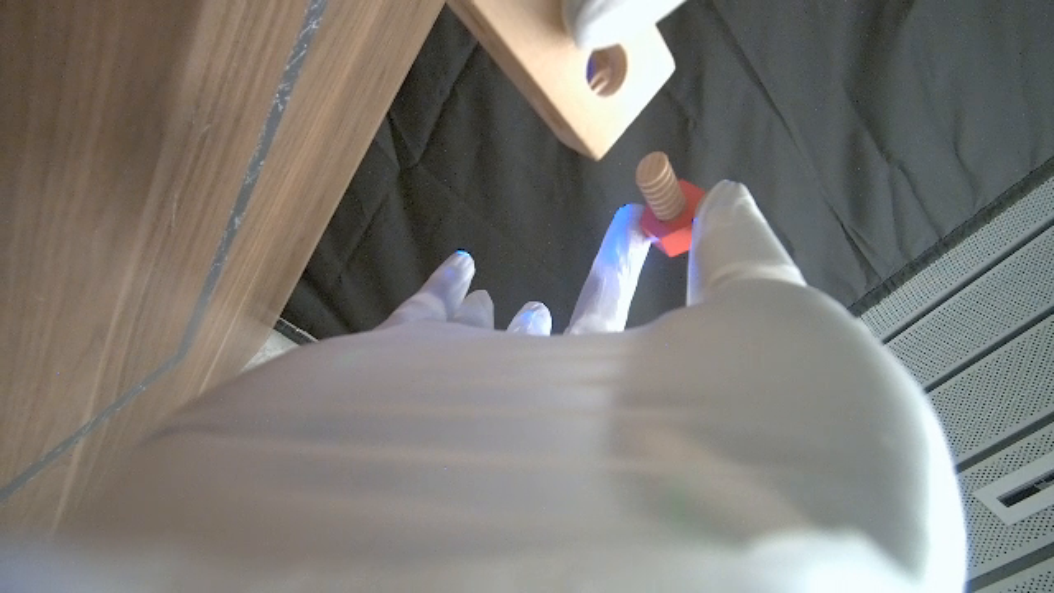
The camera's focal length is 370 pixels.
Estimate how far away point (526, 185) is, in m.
0.54
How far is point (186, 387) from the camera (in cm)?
42.0
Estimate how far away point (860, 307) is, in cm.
66.8
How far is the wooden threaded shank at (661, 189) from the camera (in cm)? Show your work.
True span ~ 2.0 cm
Endpoints: (645, 157), (676, 218)
Span in pixels = sqrt((676 - 645)**2 + (218 - 157)**2) = 68 px
Depth = focal length * true span / span in pixels = 370 * 2.0 / 68 = 10.9 cm
